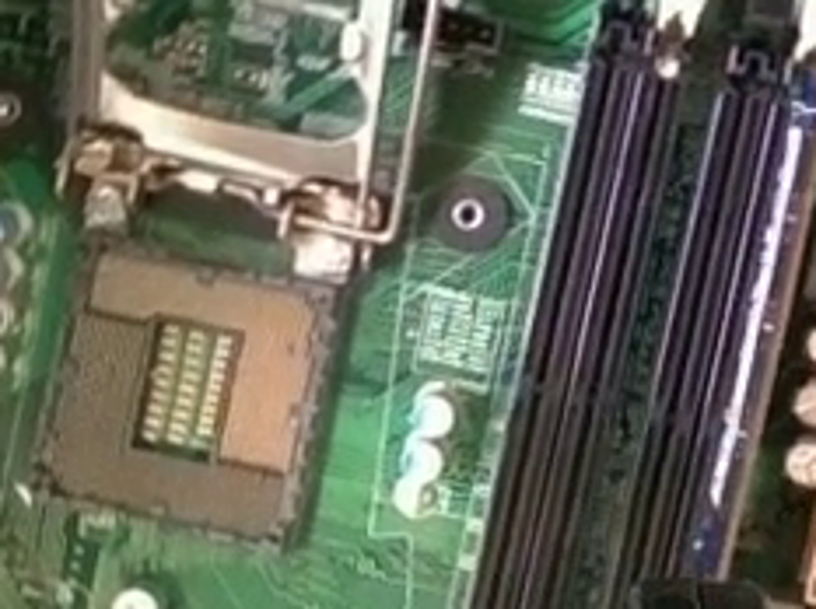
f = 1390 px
<question>Should the camera pan right to bring the open processor socket to the centre of the shot?</question>
<answer>no</answer>
<question>If the picture stays fixed, which way must the frame move to put the open processor socket in the centre, right or left?</question>
<answer>left</answer>
